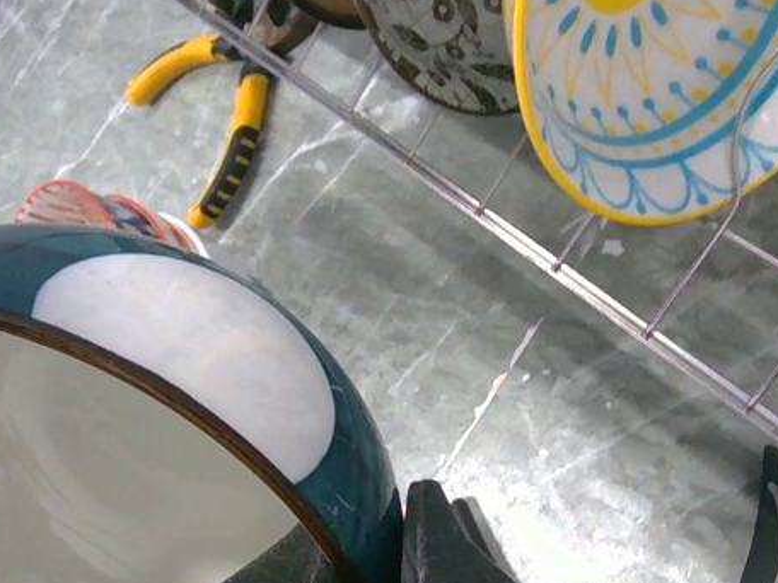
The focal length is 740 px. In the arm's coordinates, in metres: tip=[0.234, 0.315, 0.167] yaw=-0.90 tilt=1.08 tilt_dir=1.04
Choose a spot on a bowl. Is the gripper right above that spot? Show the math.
Bowl: at (637, 63)
Spot straight below the gripper: (635, 483)
Offset right in the image: about 0.031 m
Offset up in the image: about 0.115 m
Image right, in the arm's axes = (cos(yaw), sin(yaw)) = (cos(-0.90), sin(-0.90)) = (0.622, -0.783)
Image up, in the arm's axes = (-sin(yaw), cos(yaw)) = (0.783, 0.622)
Move = offset right * image right + offset up * image up = 0.031 * (0.622, -0.783) + 0.115 * (0.783, 0.622) = (0.109, 0.047) m
Target = tip + move = (0.234, 0.315) + (0.109, 0.047) = (0.343, 0.362) m
Distance to move = sqrt(0.109^2 + 0.047^2) = 0.119 m
Lined up (within 0.02 m)? 0.119 >= 0.02, so no
